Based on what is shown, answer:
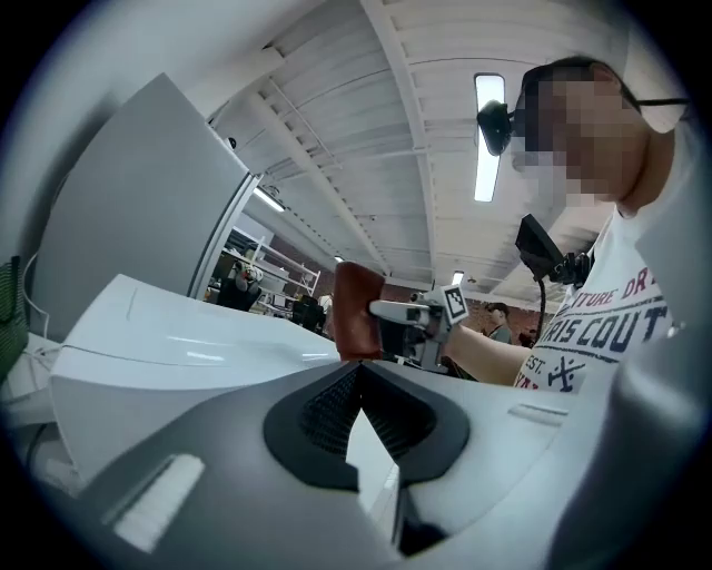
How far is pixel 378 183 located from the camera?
217.2 cm

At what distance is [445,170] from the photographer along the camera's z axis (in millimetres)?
1614

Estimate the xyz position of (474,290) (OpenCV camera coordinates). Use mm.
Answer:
(3205, 200, 4042)

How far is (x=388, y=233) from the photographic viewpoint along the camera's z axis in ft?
11.127

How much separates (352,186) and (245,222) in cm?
289.9

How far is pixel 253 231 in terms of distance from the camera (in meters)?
3.734

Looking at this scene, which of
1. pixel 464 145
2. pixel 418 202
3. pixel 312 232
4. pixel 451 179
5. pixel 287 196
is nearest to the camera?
pixel 464 145

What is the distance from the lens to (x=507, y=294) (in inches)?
145.44

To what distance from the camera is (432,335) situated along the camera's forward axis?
26.6 centimetres

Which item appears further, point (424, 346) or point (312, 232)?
point (312, 232)

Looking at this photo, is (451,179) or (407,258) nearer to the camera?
(451,179)

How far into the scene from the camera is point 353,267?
265 mm

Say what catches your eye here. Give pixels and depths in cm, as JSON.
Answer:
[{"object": "cloth", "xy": [354, 312], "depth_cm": 26.0}]

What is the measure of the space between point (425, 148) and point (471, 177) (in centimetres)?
74.4

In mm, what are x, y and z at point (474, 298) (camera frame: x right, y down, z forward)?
(3176, 439, 3997)

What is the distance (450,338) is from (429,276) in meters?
4.377

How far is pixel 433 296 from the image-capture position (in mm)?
290

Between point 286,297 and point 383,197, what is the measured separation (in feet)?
9.053
